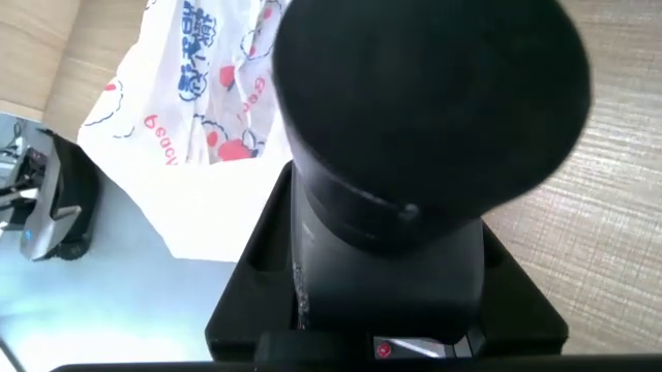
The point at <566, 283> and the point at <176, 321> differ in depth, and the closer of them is the point at <566, 283>.
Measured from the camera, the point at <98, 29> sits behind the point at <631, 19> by 352 millimeters.
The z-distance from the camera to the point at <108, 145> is 340 millimeters.
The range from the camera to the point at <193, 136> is 380 millimeters.
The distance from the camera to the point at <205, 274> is 1281 millimeters.
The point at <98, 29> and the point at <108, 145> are 370 millimeters apart.
